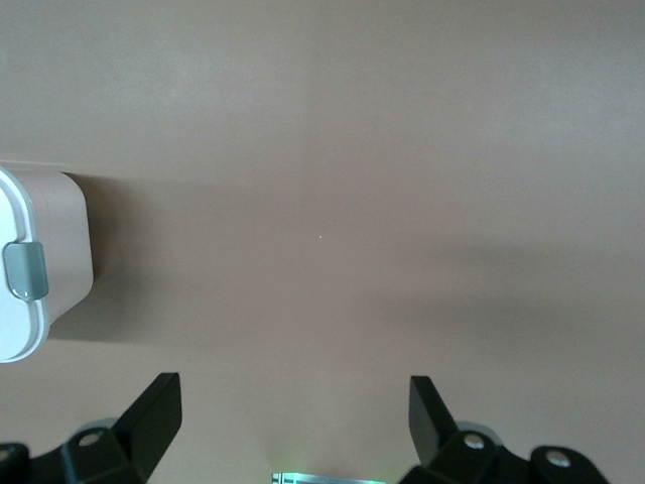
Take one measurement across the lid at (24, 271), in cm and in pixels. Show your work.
Real size ≈ 19.5 cm
Edge pixels: (24, 189), (24, 357)
Size in pixels = 357 - 189 = 168 px
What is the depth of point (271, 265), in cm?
56.4
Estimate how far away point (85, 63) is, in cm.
50.9
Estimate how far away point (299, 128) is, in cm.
51.8
